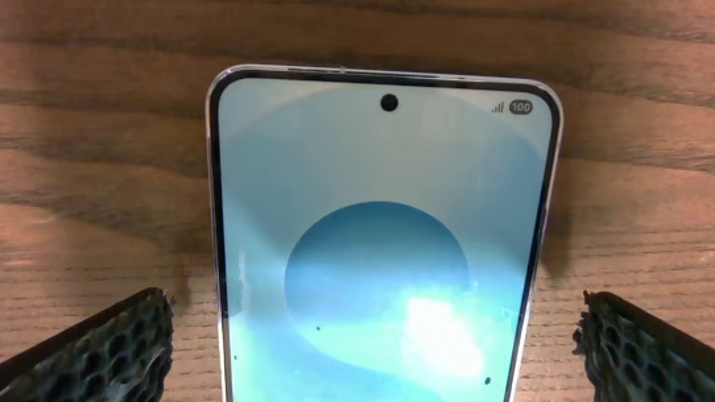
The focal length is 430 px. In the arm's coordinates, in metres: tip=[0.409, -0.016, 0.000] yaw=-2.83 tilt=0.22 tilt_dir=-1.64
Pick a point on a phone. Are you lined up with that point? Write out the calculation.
Phone: at (381, 166)
Spot straight below the gripper: (371, 314)
Gap right in the picture ≈ 0.002 m
Gap up in the picture ≈ 0.035 m
Picture right, in the arm's axes = (cos(yaw), sin(yaw)) = (cos(-2.83), sin(-2.83)) = (-0.952, -0.307)
Picture up, in the arm's axes = (-sin(yaw), cos(yaw)) = (0.307, -0.952)
Move = gap right · picture right + gap up · picture up = 0.002 · (-0.952, -0.307) + 0.035 · (0.307, -0.952) = (0.009, -0.034) m
Goal = tip + move = (0.409, -0.016) + (0.009, -0.034) = (0.418, -0.050) m
Distance to move = √(0.009² + (-0.034)²) = 0.035 m
Lined up (within 0.02 m)? 0.035 ≥ 0.02, so no
